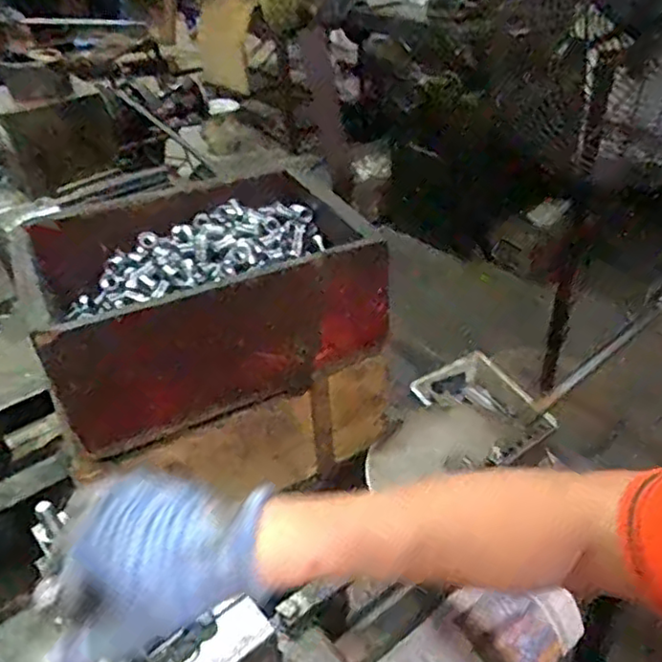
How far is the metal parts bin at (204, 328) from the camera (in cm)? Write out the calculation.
Edges: (37, 351), (382, 236)
Real size ≈ 41.4 cm
Size in the image = √((382 - 37)² + (351 - 236)²) = 364 px
Focal length ≈ 650 px
Distance from the camera = focal length × real size / size in the image = 650 × 41.4 / 364 = 73.9 cm
